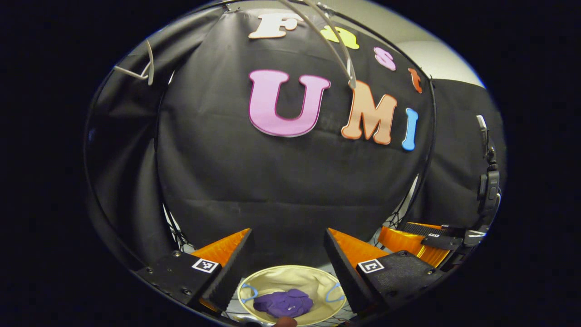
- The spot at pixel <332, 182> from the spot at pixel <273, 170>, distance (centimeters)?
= 24.9
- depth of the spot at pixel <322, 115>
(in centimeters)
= 48.3
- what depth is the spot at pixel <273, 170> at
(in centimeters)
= 51.2
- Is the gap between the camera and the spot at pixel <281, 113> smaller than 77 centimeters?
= yep
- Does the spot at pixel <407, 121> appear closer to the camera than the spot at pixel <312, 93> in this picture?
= nope
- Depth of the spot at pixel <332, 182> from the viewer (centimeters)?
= 57.8
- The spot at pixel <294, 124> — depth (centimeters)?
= 47.9
